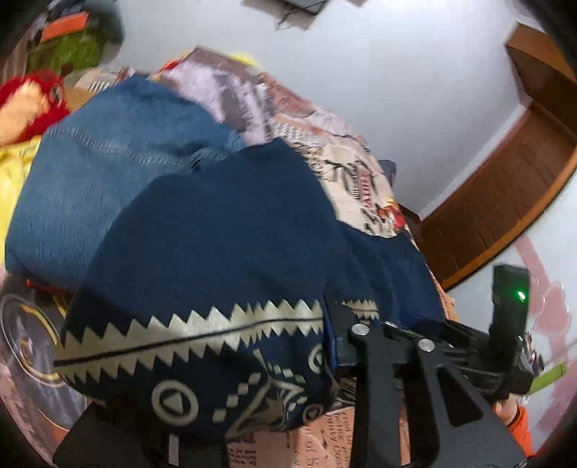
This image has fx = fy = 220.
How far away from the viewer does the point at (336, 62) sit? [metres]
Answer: 1.003m.
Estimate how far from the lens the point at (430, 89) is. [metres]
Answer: 1.067m.
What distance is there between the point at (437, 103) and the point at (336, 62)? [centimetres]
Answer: 82.3cm.
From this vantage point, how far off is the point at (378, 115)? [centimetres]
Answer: 127.8cm.
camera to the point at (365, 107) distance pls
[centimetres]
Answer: 124.0cm.
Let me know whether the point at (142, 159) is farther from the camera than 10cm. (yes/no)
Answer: Yes.
